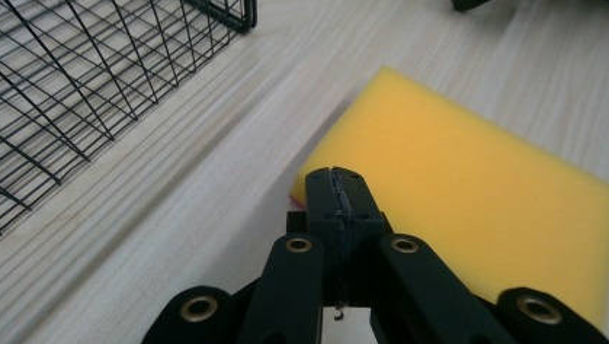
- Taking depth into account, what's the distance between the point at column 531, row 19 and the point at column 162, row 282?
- 27.7 centimetres
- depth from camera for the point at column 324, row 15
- 19.9 centimetres
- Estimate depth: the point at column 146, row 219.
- 13.0 centimetres
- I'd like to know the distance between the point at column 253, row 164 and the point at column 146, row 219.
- 5.1 centimetres
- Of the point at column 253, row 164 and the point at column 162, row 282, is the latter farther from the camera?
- No
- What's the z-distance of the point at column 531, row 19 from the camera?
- 21.8 centimetres
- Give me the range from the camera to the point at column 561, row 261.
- 11.2 centimetres
